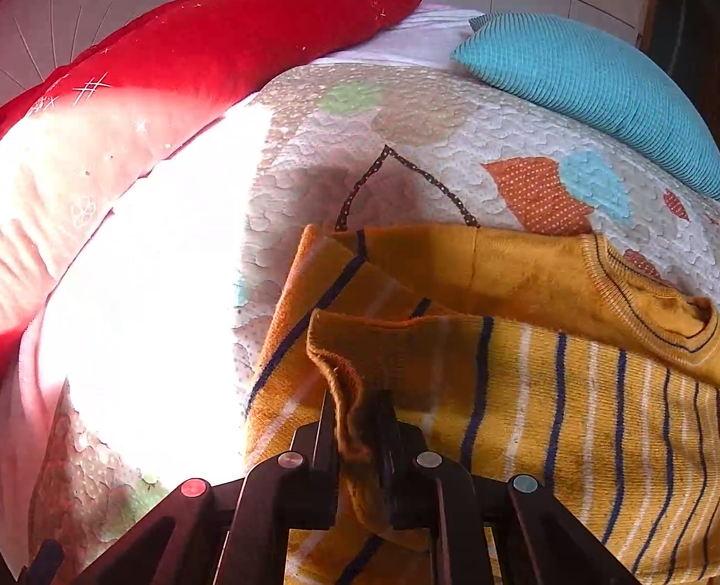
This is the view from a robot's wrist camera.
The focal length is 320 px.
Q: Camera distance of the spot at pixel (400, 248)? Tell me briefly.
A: I'd estimate 0.185 m.
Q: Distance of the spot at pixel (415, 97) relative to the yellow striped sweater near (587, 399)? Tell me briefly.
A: I get 0.305 m.
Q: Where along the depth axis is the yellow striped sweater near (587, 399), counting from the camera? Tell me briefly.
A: Estimated at 0.108 m.
